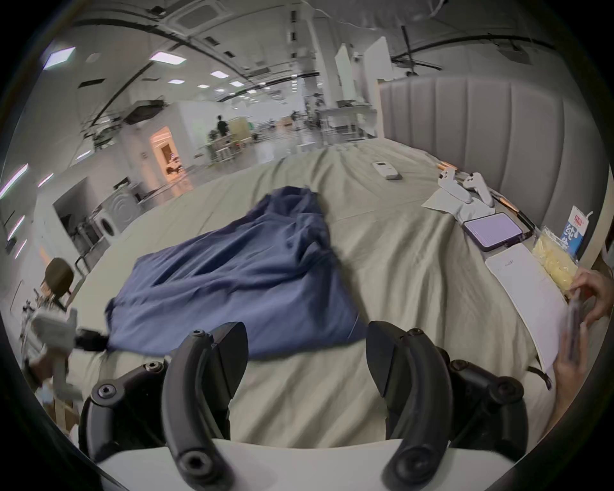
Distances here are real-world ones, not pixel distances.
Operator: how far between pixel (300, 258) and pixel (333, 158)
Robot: Approx. 603 mm
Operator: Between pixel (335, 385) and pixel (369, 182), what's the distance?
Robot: Approx. 473 mm
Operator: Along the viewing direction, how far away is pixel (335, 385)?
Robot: Approx. 147 mm
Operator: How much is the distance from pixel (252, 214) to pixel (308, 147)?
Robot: Approx. 3055 mm
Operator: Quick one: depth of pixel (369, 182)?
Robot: Approx. 466 mm
